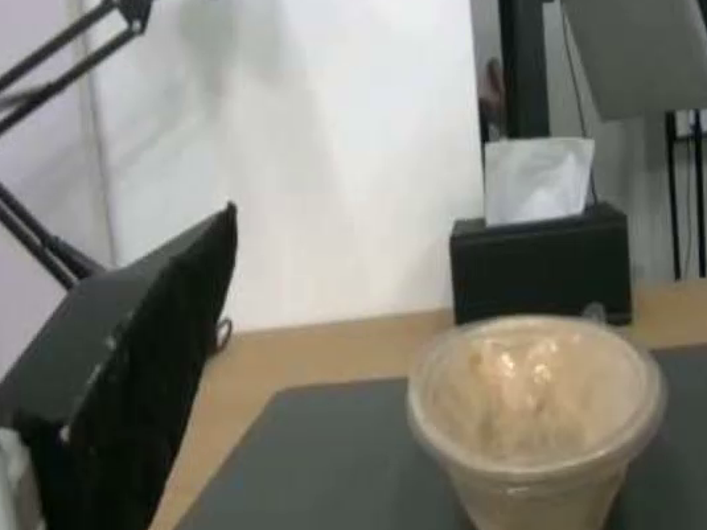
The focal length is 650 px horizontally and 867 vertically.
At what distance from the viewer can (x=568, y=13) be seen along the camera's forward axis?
1.975 m

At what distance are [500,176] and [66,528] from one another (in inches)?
27.46

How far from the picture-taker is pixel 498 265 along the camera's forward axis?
70.8 cm

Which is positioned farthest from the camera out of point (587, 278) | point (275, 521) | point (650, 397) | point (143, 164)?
point (143, 164)

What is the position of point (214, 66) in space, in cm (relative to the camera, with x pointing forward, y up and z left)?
(92.4, 20.9, 19.2)

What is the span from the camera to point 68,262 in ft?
2.598

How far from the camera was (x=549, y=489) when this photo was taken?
0.301m

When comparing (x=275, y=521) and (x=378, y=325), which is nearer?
(x=275, y=521)

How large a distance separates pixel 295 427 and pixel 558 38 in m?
2.444

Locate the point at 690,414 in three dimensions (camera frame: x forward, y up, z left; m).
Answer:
(0.487, -0.091, -0.273)

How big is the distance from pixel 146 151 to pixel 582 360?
712 millimetres

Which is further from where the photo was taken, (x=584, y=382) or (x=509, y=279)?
(x=509, y=279)

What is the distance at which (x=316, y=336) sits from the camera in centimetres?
86.5

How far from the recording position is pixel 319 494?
482 mm

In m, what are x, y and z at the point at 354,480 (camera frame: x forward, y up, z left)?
(0.493, -0.124, -0.003)

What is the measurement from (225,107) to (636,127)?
230.0 cm

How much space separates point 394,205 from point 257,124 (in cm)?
21.2

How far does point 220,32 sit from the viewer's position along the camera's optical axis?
916 mm

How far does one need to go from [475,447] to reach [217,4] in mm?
666

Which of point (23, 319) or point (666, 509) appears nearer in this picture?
point (666, 509)

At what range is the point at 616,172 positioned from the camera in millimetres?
2739

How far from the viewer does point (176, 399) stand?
0.110 meters

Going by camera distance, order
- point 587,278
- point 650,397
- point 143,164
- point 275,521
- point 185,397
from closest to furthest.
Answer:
point 185,397, point 650,397, point 275,521, point 587,278, point 143,164
